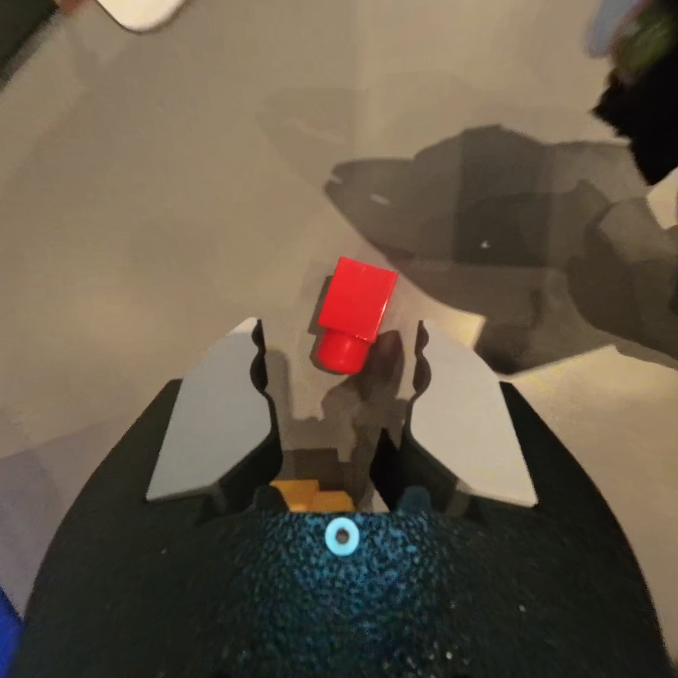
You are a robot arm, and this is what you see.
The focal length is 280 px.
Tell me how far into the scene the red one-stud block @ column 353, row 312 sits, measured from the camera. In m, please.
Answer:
Looks like 0.145 meters.
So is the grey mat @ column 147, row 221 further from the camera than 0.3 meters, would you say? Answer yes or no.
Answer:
No.
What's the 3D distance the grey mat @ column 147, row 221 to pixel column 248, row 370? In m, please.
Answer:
~0.177 meters
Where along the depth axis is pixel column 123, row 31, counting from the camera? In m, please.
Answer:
About 0.211 meters from the camera.
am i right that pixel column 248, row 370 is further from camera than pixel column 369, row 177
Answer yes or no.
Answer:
No.
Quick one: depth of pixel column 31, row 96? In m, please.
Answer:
About 0.219 meters.
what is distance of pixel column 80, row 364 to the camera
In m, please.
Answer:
That's 0.199 meters.
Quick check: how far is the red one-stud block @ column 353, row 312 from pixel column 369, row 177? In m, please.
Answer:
Roughly 0.098 meters.
